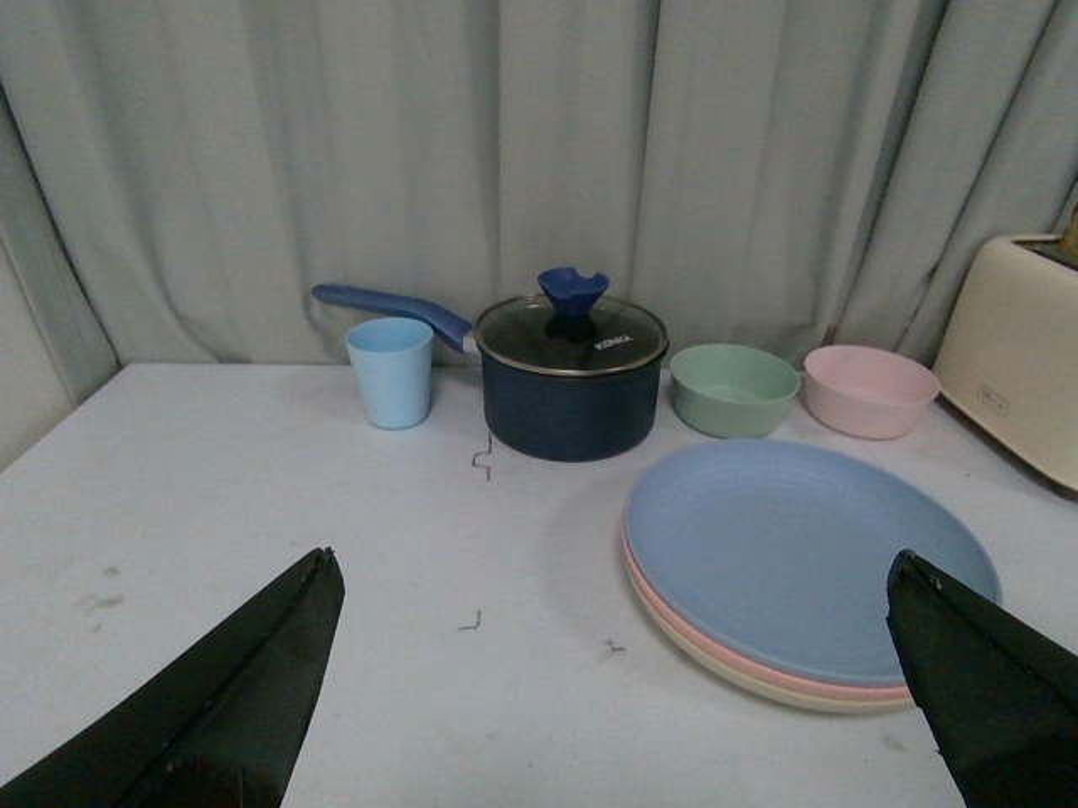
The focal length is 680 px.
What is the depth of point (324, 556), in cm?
9.6
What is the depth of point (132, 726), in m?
0.07
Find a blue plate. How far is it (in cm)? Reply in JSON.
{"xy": [768, 539], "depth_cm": 47.4}
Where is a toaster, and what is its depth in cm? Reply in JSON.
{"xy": [1004, 369], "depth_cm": 58.5}
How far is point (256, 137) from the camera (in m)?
0.56
